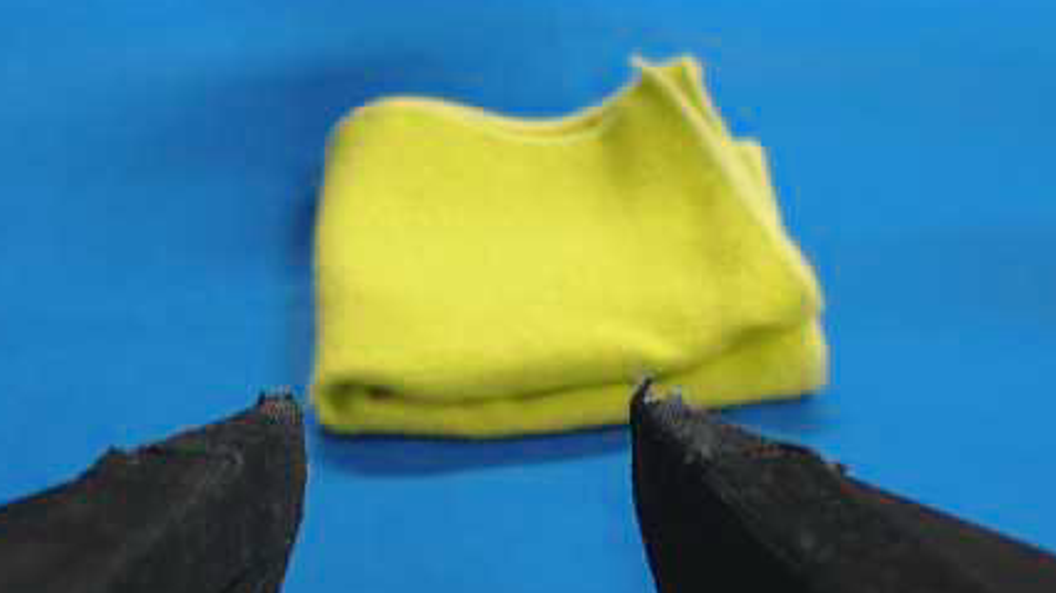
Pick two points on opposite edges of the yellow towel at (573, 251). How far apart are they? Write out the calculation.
Real size ≈ 14.0 cm
Opposite edges: (315, 289), (781, 221)
Apparent size = √((781 - 315)² + (289 - 221)²) = 471 px
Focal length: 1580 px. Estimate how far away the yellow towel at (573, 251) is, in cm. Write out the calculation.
Distance = focal length × real size / apparent size = 1580 × 14.0 / 471 = 47.0 cm
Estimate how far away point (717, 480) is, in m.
0.131
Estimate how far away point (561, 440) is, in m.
0.455
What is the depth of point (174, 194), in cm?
56.4
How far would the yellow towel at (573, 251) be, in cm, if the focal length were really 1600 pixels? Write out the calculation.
Distance = focal length × real size / apparent size = 1600 × 14.0 / 471 = 47.6 cm
